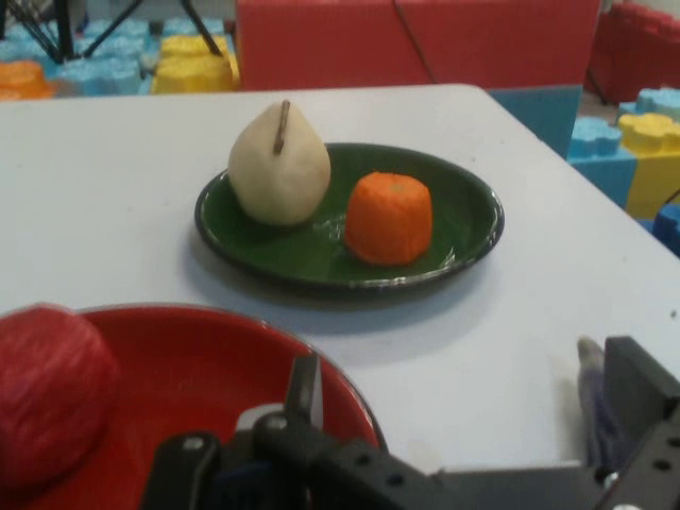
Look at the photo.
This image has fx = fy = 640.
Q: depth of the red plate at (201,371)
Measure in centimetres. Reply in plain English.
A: The red plate at (201,371) sits 35 cm from the camera.
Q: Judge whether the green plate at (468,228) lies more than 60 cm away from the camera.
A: nope
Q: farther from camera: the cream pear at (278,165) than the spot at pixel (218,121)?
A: nope
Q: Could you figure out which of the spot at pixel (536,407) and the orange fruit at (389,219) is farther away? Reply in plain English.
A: Of the spot at pixel (536,407) and the orange fruit at (389,219), the one with the larger depth is the orange fruit at (389,219).
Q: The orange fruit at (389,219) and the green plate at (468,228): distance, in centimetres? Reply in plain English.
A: The actual distance between the orange fruit at (389,219) and the green plate at (468,228) is close to 8 cm.
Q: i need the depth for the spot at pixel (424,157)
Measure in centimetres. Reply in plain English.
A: In camera coordinates, the spot at pixel (424,157) has a depth of 55 cm.
